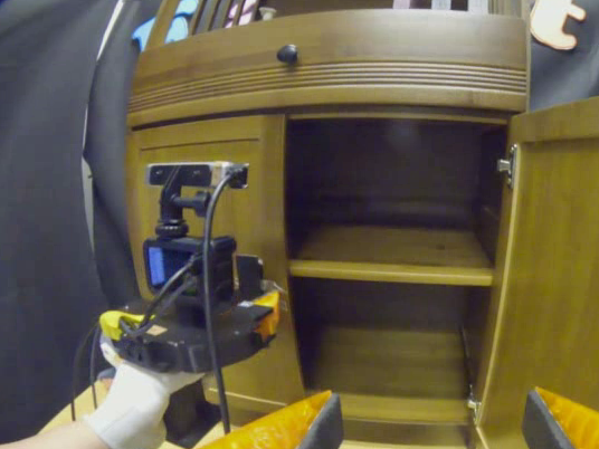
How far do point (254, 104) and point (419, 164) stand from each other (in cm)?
36.3

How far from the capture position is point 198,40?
1.292 ft

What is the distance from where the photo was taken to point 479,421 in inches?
14.33

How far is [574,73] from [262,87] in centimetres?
86.0

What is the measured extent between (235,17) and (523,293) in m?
0.766

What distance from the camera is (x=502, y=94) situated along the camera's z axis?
0.300 m

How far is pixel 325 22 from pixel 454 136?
36.5cm

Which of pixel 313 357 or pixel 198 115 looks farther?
pixel 313 357

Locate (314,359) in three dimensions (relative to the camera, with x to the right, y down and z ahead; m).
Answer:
(0.014, 0.262, 0.586)

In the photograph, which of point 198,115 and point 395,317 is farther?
point 395,317

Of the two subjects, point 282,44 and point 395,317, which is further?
point 395,317

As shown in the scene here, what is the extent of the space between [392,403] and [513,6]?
644mm

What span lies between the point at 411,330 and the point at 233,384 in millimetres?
371

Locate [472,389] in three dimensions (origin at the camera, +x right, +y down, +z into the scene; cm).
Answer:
(22.7, 26.5, 40.7)

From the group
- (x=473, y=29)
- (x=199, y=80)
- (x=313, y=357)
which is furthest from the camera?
(x=313, y=357)

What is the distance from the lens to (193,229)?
45.0cm

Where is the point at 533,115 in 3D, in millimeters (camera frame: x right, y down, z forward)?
(189, -114, 245)

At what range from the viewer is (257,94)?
14.70 inches

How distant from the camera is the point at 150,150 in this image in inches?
17.35

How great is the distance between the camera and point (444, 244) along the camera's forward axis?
1.500ft

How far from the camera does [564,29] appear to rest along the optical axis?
0.652 meters

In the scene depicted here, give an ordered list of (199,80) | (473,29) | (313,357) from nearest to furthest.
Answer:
(473,29), (199,80), (313,357)

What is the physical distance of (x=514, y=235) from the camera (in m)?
0.299
